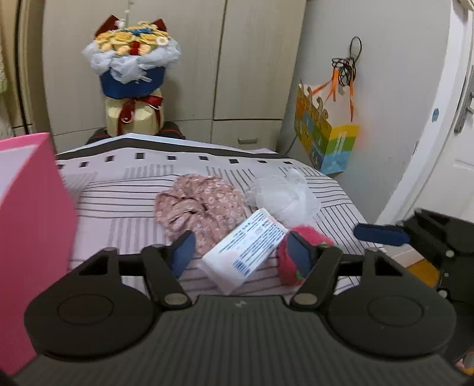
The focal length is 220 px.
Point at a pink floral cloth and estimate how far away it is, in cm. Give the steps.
Pixel: (203, 205)
Endpoints: (167, 236), (227, 183)
Size in the image = √((227 − 167)² + (236 − 183)²) = 80 px
True size ≈ 8.4 cm
Distance = focal length × true size / size in the image = 220 × 8.4 / 80 = 23.1 cm
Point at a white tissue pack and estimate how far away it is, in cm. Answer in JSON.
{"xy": [239, 254], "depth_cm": 19.1}
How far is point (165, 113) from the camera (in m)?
0.81
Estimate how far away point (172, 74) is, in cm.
72.8
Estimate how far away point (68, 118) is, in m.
0.65
